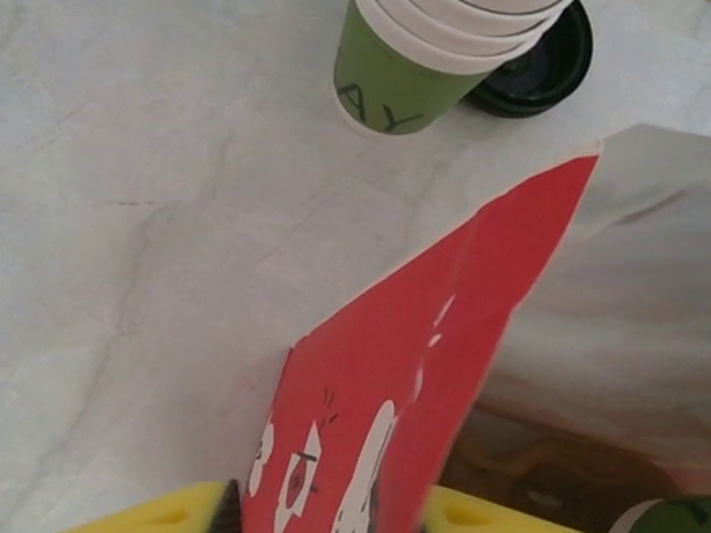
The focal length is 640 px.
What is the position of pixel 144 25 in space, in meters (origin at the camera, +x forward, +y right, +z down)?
(0.352, -0.119, -0.136)

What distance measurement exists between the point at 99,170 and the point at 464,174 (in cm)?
20.7

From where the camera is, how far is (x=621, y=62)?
0.434m

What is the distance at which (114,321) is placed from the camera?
31.2 cm

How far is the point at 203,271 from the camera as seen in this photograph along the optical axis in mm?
330

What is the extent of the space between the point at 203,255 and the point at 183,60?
0.372ft

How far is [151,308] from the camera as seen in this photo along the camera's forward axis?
1.043ft

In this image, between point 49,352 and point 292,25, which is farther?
point 292,25

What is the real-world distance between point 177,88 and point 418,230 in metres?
0.157

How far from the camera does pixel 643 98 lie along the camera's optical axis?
0.432m

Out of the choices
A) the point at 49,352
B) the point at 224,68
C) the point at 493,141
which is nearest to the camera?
the point at 49,352

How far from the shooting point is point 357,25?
29.0 centimetres

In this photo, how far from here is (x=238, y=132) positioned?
35.2 centimetres

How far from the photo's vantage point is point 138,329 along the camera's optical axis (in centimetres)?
31.4

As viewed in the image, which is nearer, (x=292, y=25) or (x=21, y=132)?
(x=21, y=132)

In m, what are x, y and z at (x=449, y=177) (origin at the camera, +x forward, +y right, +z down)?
(0.380, 0.055, -0.052)

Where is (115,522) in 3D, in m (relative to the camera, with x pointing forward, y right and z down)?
(0.074, -0.029, 0.031)

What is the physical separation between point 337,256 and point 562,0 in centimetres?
16.7

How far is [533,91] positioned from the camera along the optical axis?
15.10 inches

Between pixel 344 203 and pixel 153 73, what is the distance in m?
0.128

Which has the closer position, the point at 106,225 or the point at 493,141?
the point at 106,225

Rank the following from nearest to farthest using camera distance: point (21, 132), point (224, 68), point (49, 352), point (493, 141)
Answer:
point (49, 352) → point (21, 132) → point (224, 68) → point (493, 141)

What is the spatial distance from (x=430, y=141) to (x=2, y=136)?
236 millimetres
